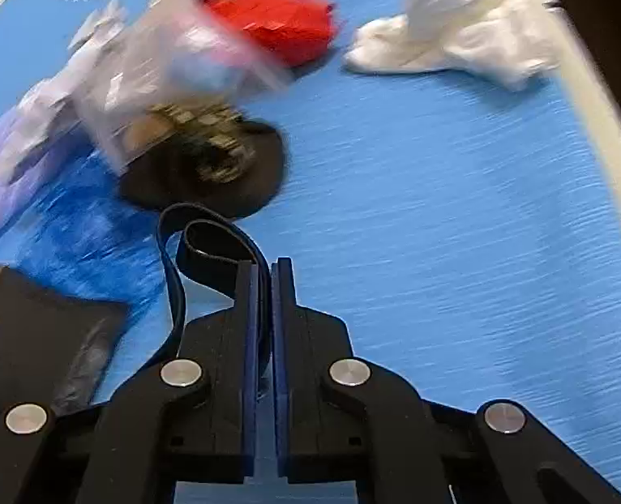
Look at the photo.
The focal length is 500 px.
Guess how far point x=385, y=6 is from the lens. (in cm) 22.7 centimeters.
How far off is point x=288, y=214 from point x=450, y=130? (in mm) Around 68 millimeters, point to point.
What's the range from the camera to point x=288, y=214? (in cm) About 18.5 centimeters.
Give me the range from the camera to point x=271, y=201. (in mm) The camera is 190 millimeters from point x=271, y=201.
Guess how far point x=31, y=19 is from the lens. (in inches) It's roughly 14.0 inches from the lens.
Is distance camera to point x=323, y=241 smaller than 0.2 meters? yes
